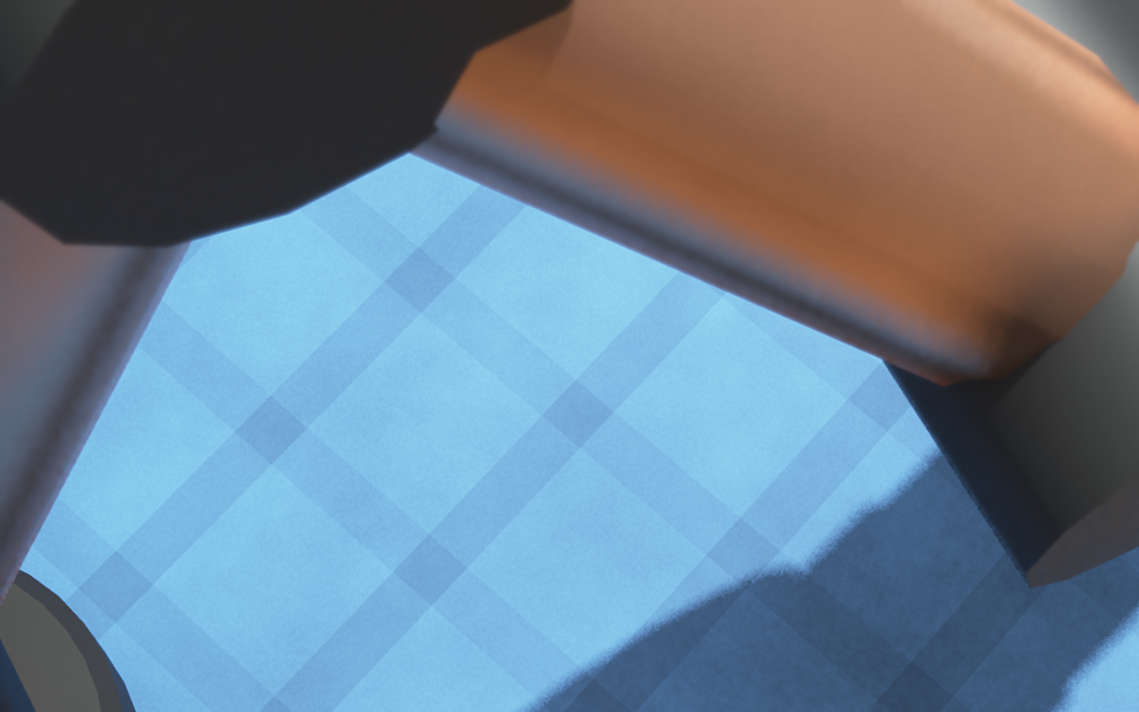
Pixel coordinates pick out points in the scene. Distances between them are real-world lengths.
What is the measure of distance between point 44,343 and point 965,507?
315 millimetres

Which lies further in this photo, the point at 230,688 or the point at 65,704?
the point at 230,688

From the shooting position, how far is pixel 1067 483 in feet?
1.269

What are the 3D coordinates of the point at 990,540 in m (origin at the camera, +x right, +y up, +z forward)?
(0.101, -0.044, 0.598)

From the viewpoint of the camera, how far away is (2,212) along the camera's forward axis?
0.310 meters

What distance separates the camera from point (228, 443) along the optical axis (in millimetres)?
607

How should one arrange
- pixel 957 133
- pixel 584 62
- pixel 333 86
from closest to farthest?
pixel 333 86
pixel 584 62
pixel 957 133

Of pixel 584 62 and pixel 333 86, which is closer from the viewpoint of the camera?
pixel 333 86

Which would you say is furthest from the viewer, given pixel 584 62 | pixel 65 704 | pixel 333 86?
pixel 65 704

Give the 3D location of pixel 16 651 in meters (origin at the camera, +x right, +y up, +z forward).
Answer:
(-0.123, -0.066, 0.553)

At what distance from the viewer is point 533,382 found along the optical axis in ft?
2.011

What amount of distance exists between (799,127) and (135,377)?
1.037ft

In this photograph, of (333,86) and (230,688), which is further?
(230,688)

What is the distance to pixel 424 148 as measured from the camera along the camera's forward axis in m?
0.320

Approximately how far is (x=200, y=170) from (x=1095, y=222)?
0.491 ft

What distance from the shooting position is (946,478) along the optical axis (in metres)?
0.604

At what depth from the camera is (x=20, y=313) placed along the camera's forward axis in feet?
1.078

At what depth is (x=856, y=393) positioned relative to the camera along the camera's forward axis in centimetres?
61.2

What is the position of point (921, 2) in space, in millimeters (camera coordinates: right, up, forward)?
(49, 49, 347)

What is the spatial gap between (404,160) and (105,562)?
126 mm

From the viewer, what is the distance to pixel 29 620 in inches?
21.89

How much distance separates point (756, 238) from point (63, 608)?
0.874ft
